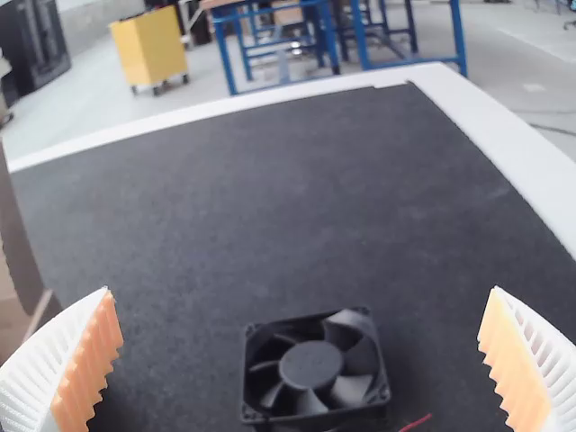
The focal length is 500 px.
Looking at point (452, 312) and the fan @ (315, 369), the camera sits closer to the fan @ (315, 369).
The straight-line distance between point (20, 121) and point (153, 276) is 240.8 in.
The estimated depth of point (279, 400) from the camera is 11.6 in.
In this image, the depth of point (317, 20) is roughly 154.5 in.
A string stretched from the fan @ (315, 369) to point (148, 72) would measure 174.6 in.
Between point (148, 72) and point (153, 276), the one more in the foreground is point (153, 276).
